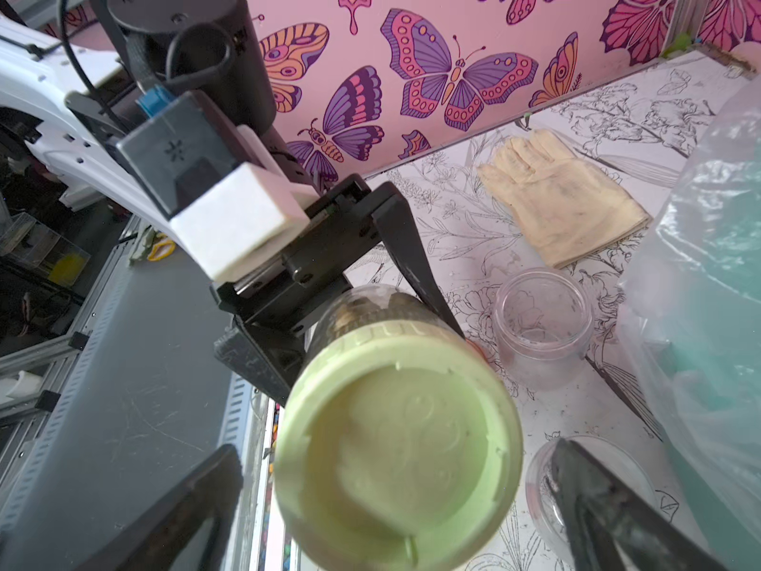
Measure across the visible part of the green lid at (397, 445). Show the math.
Physical size ~ 7.2 cm
Opposite edges: (277, 445), (521, 445)
Size in the image = 521 - 277 = 244 px
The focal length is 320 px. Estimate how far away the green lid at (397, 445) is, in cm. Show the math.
Depth = focal length * physical size / size in the image = 320 * 7.2 / 244 = 9.4 cm
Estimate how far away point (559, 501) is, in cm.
9.5
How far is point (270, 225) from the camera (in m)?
0.096
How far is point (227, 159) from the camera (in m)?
0.094
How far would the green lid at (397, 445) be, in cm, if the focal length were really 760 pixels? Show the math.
Depth = focal length * physical size / size in the image = 760 * 7.2 / 244 = 22.4 cm
